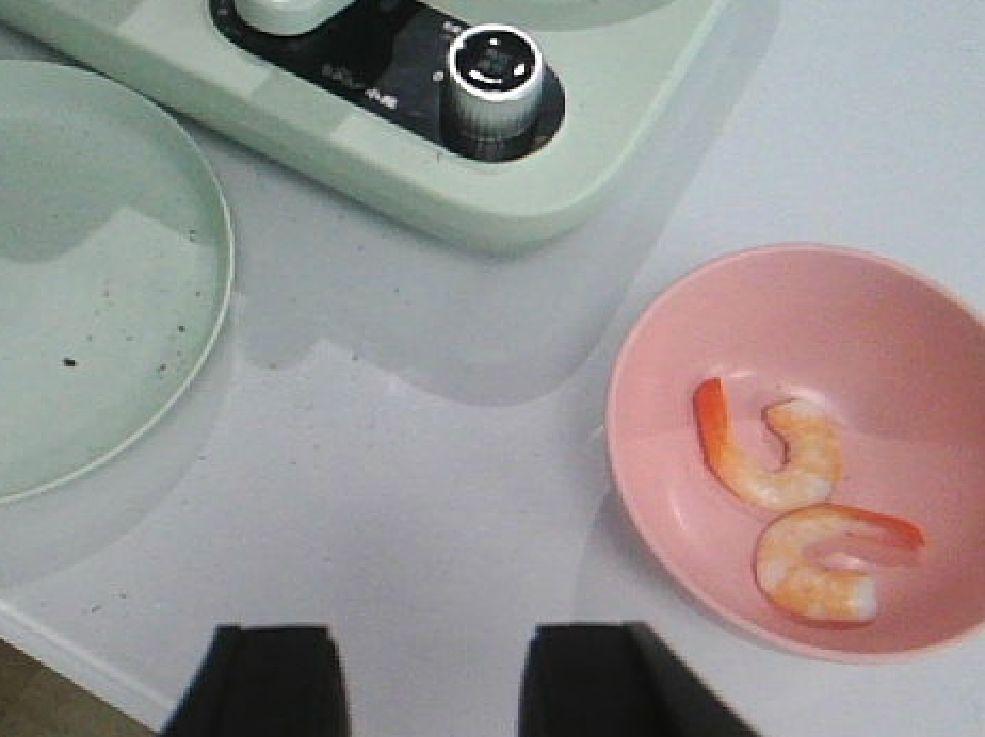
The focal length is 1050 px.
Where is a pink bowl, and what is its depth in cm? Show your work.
Position in the image: (949, 446)
Edge pixels: (723, 616), (940, 290)
Size in pixels = sqrt((940 - 723)**2 + (616 - 290)**2) = 392 px
Actual size ~ 12.5 cm
Depth = focal length * actual size / size in pixels = 1050 * 12.5 / 392 = 33.5 cm
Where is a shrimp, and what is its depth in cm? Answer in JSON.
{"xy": [821, 593], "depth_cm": 33.6}
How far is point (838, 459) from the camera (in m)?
0.363
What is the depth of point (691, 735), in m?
0.088
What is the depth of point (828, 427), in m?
0.366
